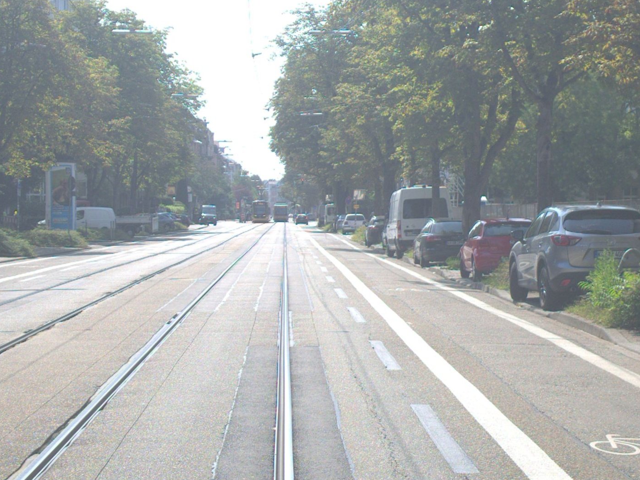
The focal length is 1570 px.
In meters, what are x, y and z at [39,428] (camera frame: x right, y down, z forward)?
(-1.92, 1.28, 10.74)

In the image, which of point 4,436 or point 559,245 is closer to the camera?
point 4,436

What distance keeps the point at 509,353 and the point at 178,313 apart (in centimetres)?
668

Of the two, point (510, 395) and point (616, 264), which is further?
point (616, 264)

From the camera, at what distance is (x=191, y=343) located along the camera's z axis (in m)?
17.5

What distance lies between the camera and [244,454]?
975 centimetres

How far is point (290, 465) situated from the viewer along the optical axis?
951cm

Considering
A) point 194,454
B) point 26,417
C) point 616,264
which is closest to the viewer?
point 194,454

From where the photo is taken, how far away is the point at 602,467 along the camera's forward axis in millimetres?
9296

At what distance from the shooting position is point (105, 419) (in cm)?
1125

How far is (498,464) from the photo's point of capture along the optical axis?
9.35 meters

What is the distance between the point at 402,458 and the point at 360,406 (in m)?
2.54

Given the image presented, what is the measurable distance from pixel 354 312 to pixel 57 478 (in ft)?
46.0

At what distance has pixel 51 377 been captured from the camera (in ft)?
45.6

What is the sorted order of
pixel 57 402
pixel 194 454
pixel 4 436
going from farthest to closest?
pixel 57 402 → pixel 4 436 → pixel 194 454

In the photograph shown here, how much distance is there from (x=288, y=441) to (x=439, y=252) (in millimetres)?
34730

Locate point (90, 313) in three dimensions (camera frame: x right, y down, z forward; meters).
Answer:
(-3.30, 1.05, 22.61)

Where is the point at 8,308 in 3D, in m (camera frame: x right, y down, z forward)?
(-4.58, 1.00, 23.13)

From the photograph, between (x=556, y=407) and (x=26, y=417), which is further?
(x=556, y=407)

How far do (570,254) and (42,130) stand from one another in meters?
46.5

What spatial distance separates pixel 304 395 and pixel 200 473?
3.65 metres

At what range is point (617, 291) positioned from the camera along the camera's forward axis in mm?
21556

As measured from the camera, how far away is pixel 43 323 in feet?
66.4
